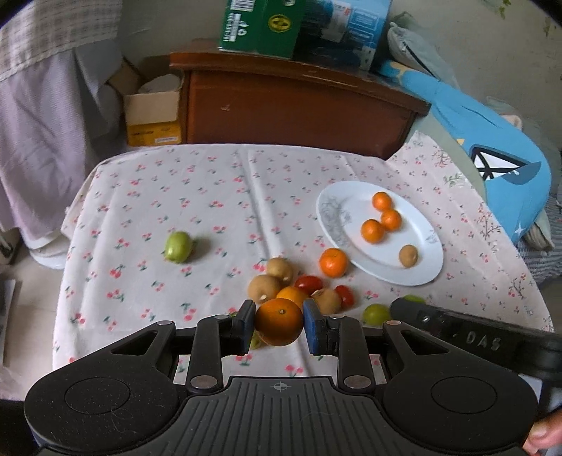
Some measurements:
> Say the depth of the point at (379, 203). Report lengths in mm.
374 millimeters
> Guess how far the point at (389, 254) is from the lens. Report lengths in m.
0.325 meters
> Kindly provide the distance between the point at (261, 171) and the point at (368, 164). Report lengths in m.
0.234 meters
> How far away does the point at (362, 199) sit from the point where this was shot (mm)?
397 millimeters
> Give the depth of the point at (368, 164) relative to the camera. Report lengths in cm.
49.3 centimeters
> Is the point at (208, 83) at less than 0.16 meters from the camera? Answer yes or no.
no
